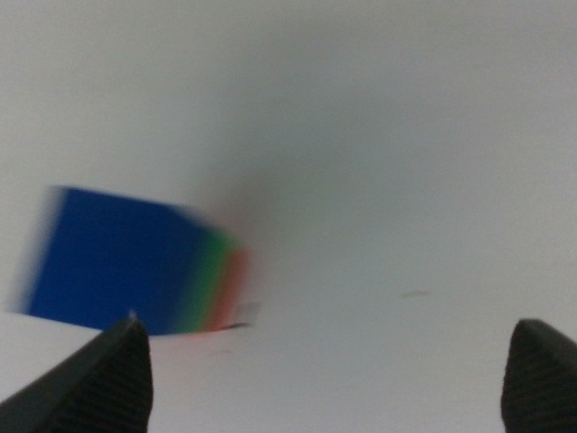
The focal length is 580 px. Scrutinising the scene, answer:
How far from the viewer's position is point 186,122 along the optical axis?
38.4cm

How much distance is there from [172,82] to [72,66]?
7.0cm

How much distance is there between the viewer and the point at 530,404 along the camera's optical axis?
10.7cm

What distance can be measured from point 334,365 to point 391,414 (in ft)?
0.14

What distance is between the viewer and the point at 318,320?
1.159 feet

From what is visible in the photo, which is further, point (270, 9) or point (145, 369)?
point (270, 9)

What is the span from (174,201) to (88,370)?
11.21 inches

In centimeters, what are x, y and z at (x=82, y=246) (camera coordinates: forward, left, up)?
(23.9, 8.4, -1.2)

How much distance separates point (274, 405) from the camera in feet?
1.13

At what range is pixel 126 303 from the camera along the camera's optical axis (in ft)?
0.78

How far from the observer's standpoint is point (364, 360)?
348 millimetres

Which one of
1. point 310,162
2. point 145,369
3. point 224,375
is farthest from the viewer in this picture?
point 310,162

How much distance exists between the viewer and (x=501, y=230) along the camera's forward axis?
36.1 centimetres

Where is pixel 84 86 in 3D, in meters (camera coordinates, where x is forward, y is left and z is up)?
(0.391, 0.137, 0.087)

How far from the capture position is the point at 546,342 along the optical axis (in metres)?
0.10

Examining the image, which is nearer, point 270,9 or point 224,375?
point 224,375

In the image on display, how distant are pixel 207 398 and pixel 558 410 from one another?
0.28 m

